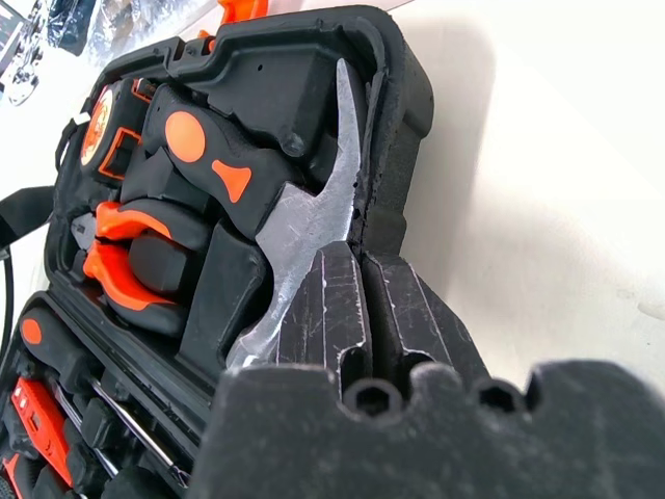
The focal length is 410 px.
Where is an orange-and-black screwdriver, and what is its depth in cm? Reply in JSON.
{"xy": [245, 176], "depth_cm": 15.0}
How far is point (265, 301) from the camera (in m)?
0.144
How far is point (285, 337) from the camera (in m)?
0.067
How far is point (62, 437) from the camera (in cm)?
20.5
